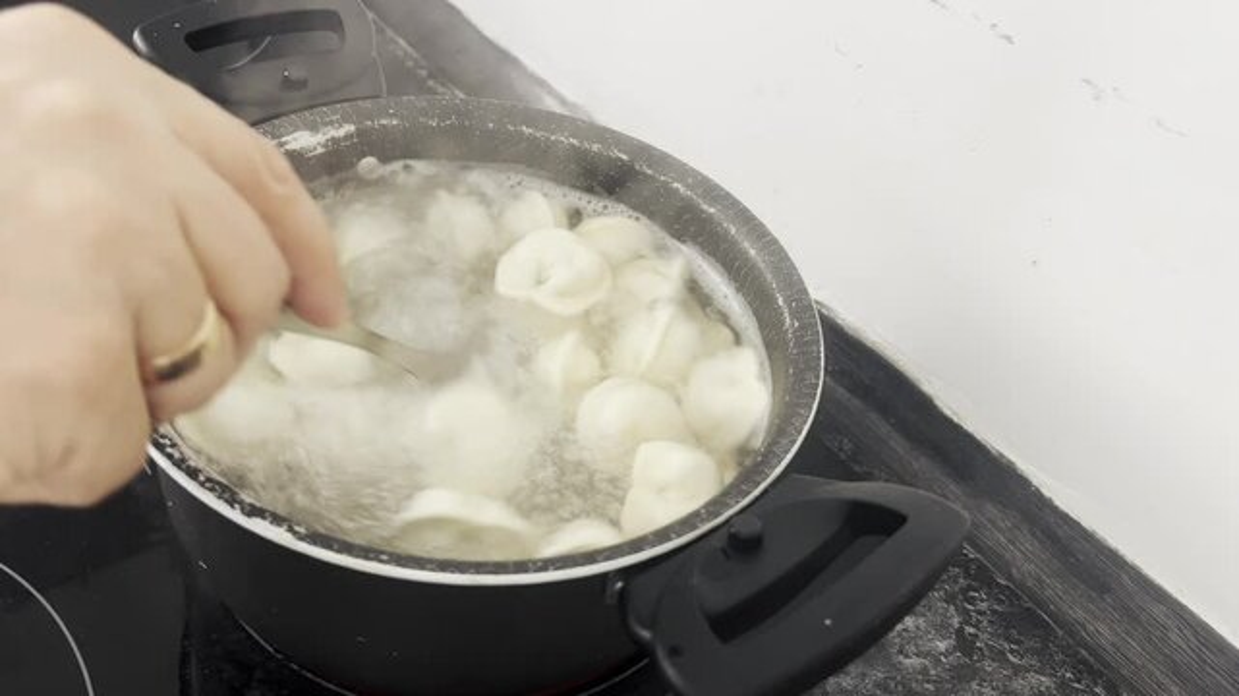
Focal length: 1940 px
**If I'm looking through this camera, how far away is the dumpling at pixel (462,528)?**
About 62.1 cm from the camera.

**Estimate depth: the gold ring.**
Somewhere near 48.3 cm.

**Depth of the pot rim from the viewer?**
I'd estimate 57.0 cm.

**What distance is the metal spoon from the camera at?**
Close to 64.2 cm.

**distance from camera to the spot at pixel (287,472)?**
Somewhere near 63.5 cm.

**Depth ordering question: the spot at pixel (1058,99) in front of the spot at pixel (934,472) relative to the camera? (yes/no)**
yes

